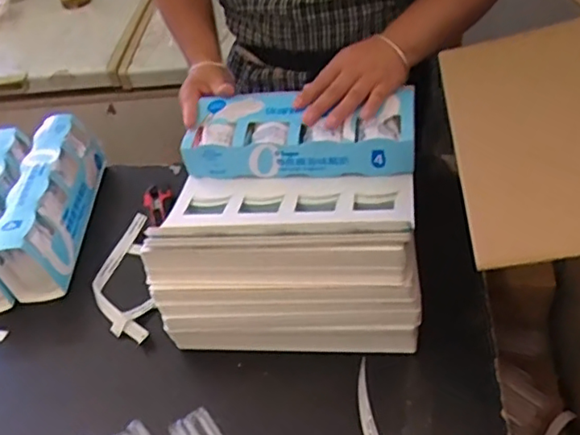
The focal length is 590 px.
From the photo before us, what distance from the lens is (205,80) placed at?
77.3cm

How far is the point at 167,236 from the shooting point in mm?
594

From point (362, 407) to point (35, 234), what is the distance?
1.409 ft

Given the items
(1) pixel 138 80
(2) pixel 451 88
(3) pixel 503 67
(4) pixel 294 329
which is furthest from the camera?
(1) pixel 138 80

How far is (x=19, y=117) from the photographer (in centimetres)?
124.2

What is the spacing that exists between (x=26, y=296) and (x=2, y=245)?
0.282 feet

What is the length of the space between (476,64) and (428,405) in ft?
1.312

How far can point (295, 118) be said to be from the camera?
681mm

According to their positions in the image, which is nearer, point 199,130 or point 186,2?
point 199,130

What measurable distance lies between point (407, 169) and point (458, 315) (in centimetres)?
16.8

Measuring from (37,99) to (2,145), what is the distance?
425mm

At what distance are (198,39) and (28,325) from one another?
17.13 inches

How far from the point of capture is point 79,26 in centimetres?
123.7

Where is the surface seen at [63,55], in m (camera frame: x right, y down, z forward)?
(-0.453, -0.323, 1.183)

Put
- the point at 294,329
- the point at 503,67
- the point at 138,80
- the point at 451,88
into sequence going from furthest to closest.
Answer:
the point at 138,80, the point at 451,88, the point at 503,67, the point at 294,329

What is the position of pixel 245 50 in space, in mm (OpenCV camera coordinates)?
(-64, -239, 846)

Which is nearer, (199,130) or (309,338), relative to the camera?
(309,338)

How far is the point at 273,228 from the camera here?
1.903 feet

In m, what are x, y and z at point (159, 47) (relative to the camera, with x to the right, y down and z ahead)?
(-0.253, -0.328, 1.144)

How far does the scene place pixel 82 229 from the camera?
79.8 cm

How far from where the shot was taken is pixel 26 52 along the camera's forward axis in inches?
47.89

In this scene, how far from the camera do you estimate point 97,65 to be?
3.750ft

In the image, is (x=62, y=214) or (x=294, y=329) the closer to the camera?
(x=294, y=329)
